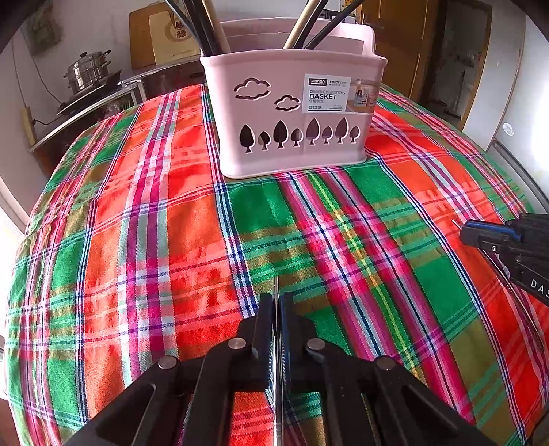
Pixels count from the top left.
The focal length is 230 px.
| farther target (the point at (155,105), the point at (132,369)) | The point at (155,105) |
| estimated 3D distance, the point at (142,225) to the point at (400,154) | 268 millimeters |
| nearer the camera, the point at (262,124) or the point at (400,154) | The point at (262,124) |
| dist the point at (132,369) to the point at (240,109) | 191 millimeters |
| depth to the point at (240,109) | 153 millimeters |
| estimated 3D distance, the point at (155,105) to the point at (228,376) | 473 millimeters |
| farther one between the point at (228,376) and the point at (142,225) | The point at (142,225) |
